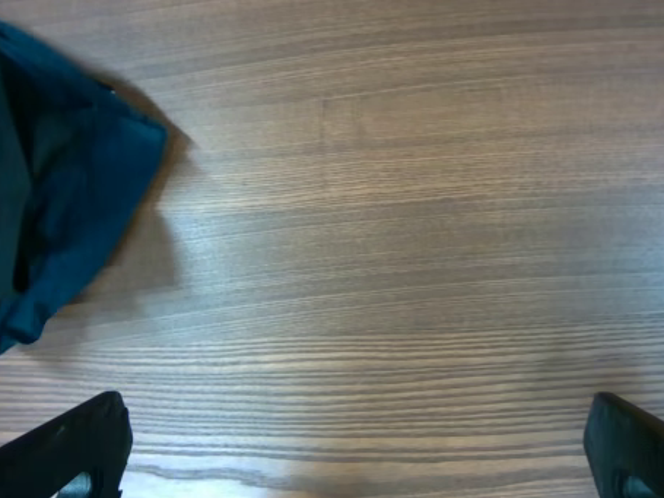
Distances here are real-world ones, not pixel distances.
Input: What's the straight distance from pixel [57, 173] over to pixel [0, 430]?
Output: 10.5 in
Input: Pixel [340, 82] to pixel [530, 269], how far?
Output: 9.8 in
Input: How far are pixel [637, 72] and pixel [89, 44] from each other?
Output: 20.7 in
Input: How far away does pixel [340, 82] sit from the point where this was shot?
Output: 17.7 in
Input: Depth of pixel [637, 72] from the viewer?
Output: 16.9 in
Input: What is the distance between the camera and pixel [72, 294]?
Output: 16.4 in
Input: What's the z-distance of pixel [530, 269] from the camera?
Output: 16.9 in
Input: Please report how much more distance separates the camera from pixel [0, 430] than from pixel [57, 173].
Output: 3.7 in
